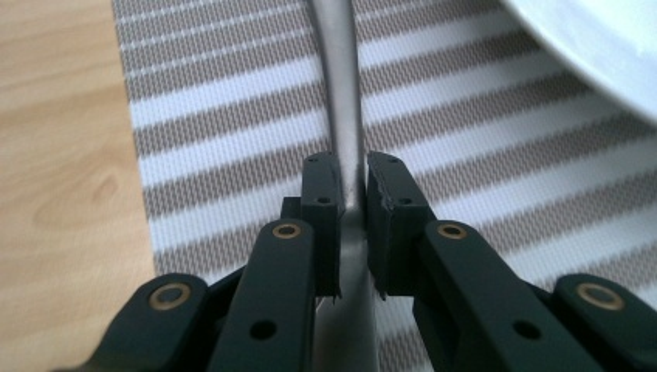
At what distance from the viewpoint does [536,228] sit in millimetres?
112

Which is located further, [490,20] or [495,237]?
[490,20]

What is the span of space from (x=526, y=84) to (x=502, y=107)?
0.015 metres

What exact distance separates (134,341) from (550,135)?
13.7 centimetres

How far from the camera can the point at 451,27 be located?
13.4cm

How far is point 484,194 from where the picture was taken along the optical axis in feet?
0.376

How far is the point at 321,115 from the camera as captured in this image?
0.121 meters

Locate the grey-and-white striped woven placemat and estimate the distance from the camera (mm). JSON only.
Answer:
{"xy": [233, 117], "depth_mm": 121}

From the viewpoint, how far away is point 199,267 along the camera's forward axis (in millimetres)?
106

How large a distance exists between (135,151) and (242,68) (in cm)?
4.8

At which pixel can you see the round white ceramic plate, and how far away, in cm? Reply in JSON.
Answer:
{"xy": [595, 47], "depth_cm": 9.4}

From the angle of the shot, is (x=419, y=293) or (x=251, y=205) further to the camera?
(x=251, y=205)

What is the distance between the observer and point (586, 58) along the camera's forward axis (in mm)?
89

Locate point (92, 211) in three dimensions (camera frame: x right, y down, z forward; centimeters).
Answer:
(-7.9, 0.8, 11.1)

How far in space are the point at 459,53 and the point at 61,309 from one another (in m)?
0.163

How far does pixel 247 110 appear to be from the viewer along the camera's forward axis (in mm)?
122

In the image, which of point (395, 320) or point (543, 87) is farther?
point (543, 87)

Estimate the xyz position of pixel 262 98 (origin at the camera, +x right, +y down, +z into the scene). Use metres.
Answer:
(-0.024, -0.032, 0.124)

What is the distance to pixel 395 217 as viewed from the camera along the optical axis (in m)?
0.076
